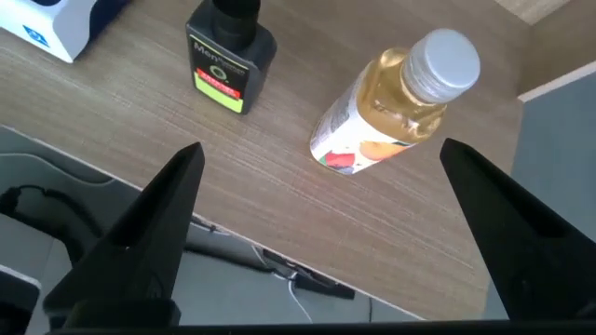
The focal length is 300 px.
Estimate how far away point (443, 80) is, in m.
0.15
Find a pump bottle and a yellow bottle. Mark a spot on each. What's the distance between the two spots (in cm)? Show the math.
Pump bottle: pixel (228, 51), depth: about 22.0 cm
Yellow bottle: pixel (400, 106), depth: about 17.8 cm
Difference in the image plane: about 12.0 cm
Depth difference = 22.0 - 17.8 = 4.2 cm
Straight-line distance = sqrt(difference in the image plane^2 + depth difference^2) = sqrt(12.0^2 + 4.2^2) = 12.7 cm
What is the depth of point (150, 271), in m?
0.07
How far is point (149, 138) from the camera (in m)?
0.29
